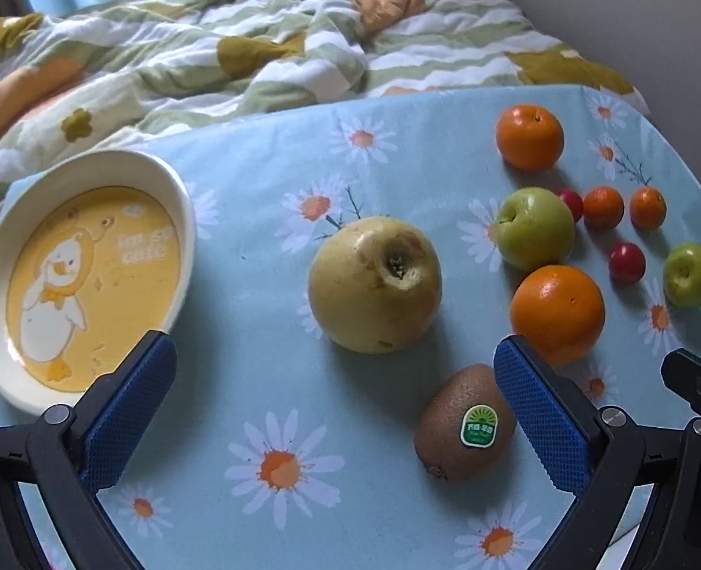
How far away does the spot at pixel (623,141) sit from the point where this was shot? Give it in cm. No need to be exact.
30
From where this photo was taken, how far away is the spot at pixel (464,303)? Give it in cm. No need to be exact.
23
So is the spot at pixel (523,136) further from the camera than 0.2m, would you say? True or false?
True
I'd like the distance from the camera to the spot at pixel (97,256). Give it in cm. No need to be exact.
22
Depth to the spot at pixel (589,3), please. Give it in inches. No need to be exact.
24
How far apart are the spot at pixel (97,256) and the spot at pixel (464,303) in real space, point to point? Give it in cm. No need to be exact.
25
